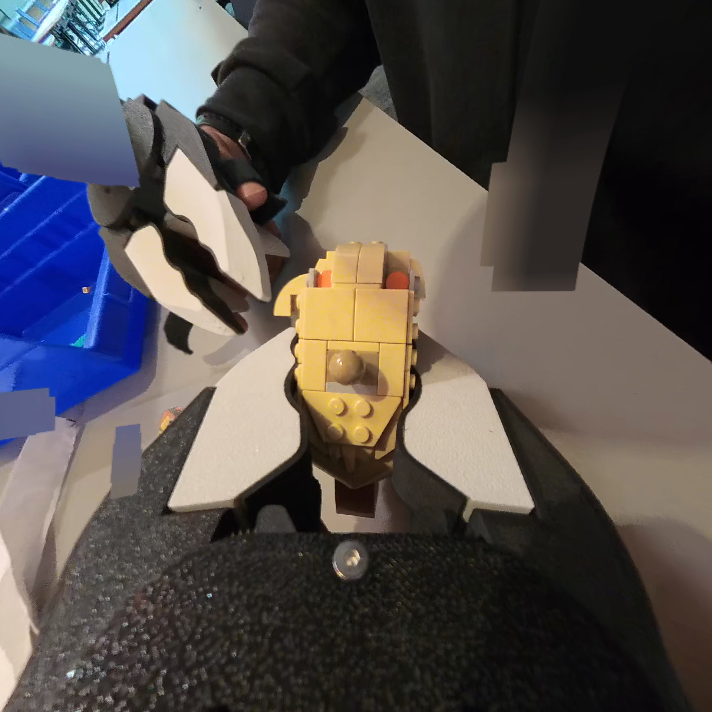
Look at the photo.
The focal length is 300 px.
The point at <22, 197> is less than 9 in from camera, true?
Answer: No
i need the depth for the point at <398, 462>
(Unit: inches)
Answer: 2.9
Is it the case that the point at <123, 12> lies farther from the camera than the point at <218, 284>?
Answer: Yes
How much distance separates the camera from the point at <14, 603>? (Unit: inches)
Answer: 8.5
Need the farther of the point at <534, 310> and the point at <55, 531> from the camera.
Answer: point at <55, 531>
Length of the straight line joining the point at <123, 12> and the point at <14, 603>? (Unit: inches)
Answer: 170.8
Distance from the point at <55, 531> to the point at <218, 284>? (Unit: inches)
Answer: 10.5
